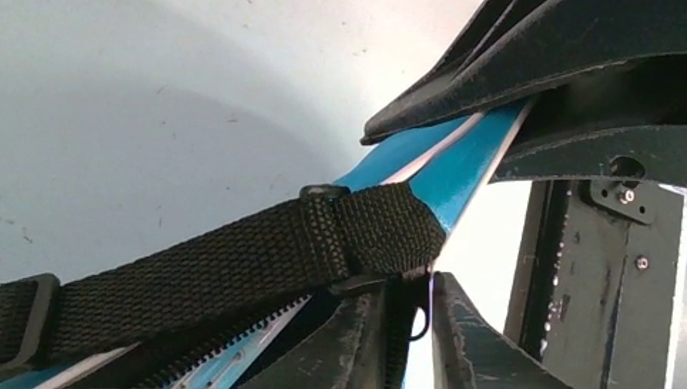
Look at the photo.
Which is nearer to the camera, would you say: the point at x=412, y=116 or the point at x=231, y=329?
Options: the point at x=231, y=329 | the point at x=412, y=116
the point at x=231, y=329
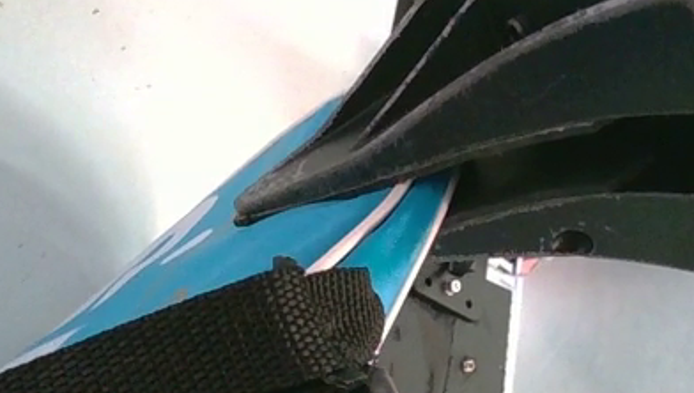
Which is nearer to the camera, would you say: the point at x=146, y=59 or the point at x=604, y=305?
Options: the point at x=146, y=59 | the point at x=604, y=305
the point at x=146, y=59
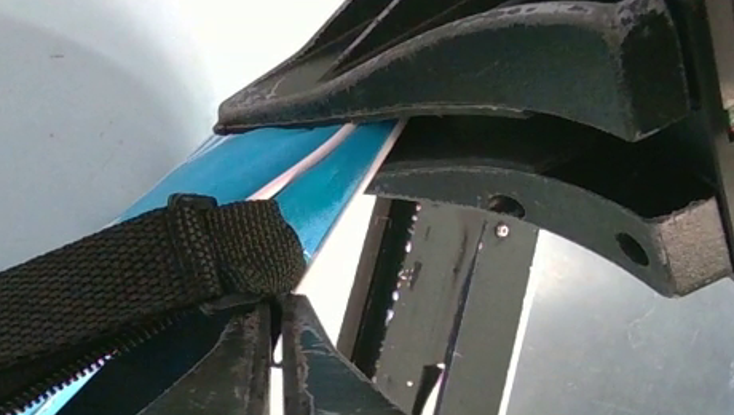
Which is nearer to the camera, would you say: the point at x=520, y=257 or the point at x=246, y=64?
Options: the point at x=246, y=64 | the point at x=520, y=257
the point at x=246, y=64
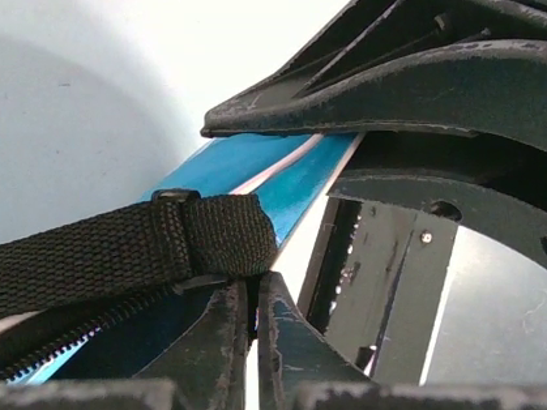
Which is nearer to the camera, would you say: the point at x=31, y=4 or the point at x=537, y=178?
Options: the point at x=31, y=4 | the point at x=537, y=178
the point at x=537, y=178
